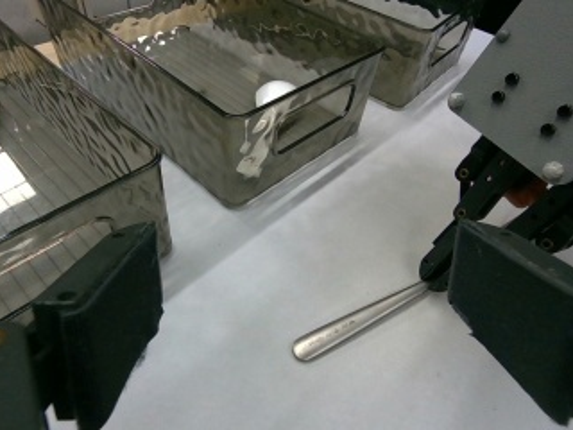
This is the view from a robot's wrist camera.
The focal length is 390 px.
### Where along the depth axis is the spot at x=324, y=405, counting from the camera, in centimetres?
19.0 cm.

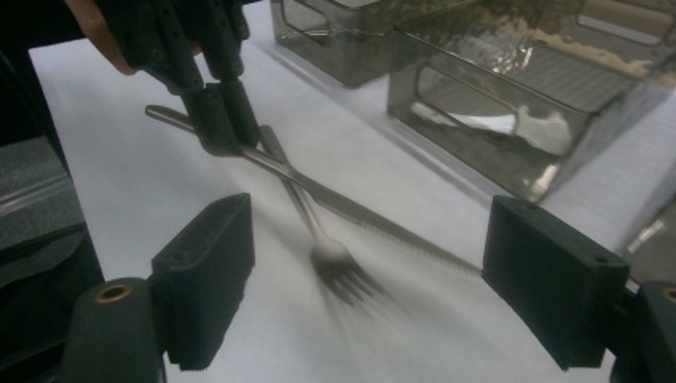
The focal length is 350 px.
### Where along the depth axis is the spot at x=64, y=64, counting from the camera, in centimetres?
37.2 cm.

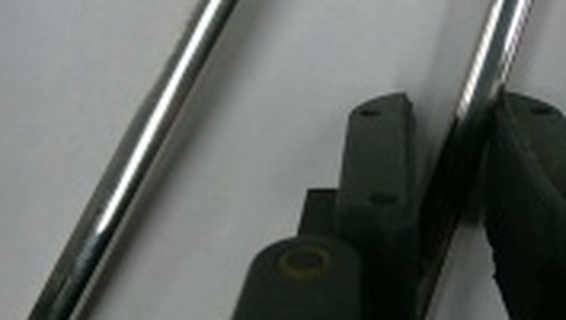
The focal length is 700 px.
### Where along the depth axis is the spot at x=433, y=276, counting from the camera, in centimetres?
10.5 cm.

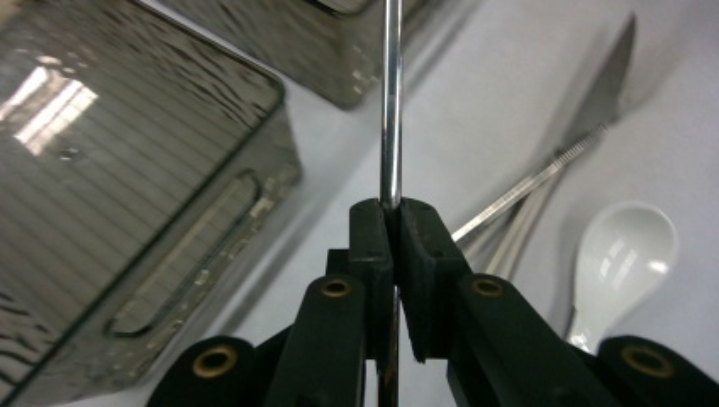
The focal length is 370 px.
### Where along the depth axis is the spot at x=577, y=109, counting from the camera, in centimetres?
24.0 cm.

